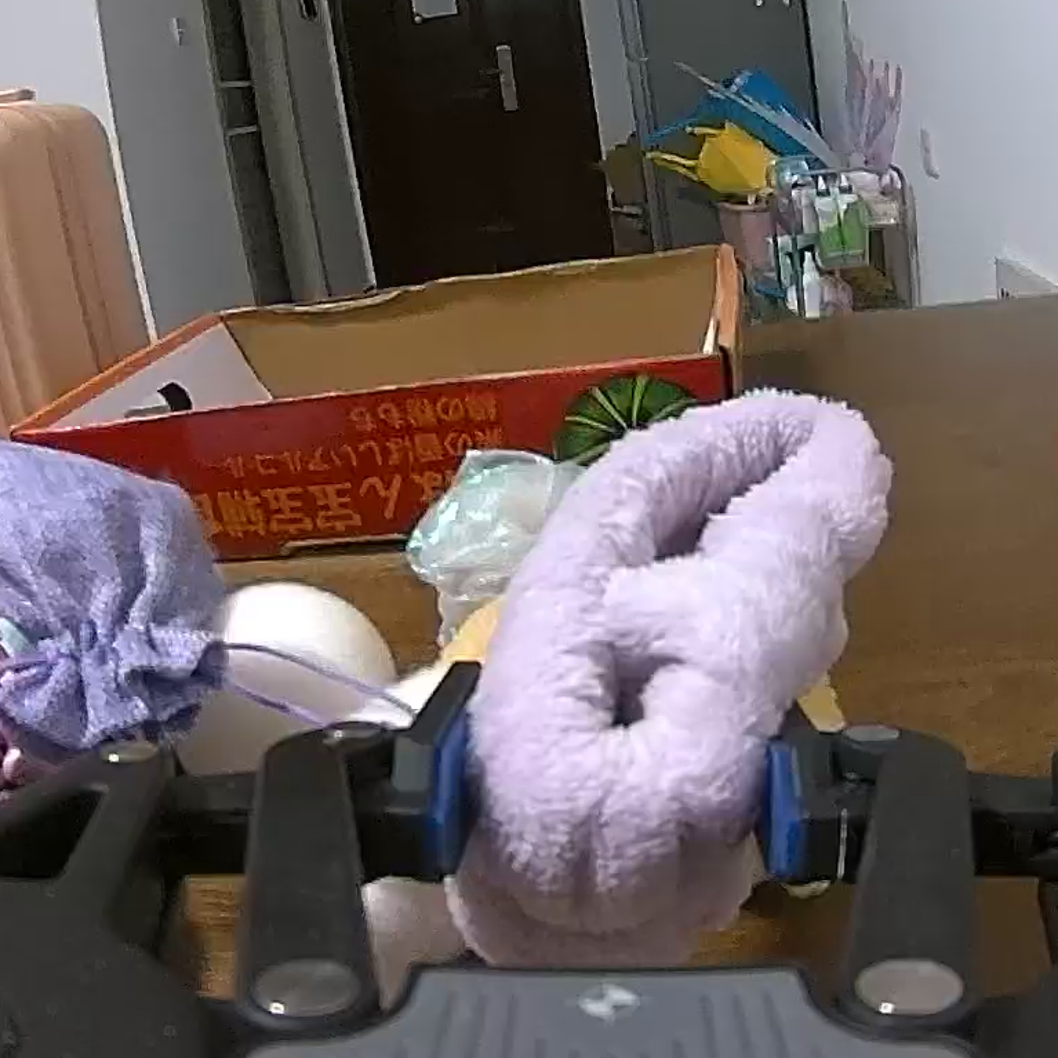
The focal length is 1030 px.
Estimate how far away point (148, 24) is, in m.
2.747
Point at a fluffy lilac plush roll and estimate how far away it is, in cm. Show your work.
Location: (675, 604)
Opposite edges: (501, 620), (778, 727)
Apparent span = sqrt((778 - 501)^2 + (727 - 620)^2) = 297 px
Actual span ≈ 3.5 cm
Distance from the camera = focal length * actual span / apparent span = 1030 * 3.5 / 297 = 12.1 cm
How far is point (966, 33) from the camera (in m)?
1.496
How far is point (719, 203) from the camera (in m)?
2.837
